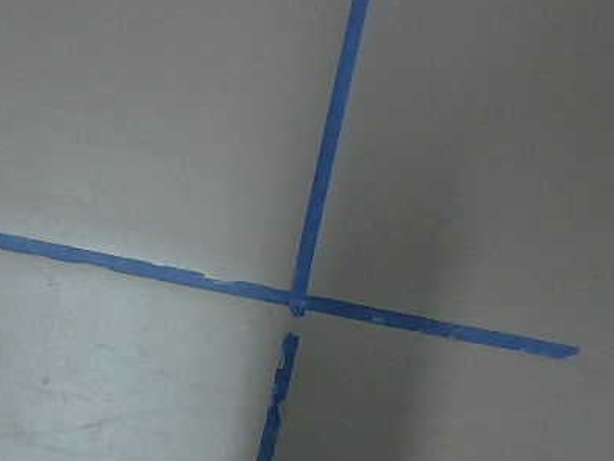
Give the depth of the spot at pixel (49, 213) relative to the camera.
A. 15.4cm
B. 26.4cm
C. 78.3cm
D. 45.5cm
D
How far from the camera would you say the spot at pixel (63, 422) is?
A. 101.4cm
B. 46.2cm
B
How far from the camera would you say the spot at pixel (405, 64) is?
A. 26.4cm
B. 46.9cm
B
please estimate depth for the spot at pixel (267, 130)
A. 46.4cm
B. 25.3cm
A
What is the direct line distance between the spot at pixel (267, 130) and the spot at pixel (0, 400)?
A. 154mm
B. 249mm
B
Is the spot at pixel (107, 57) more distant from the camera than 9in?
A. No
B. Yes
B
